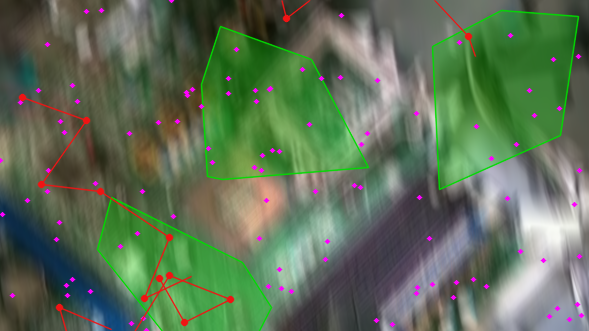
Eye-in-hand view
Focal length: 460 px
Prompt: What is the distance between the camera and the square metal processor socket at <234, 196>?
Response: around 21.2 cm

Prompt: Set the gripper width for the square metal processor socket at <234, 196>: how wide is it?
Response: around 4.1 cm

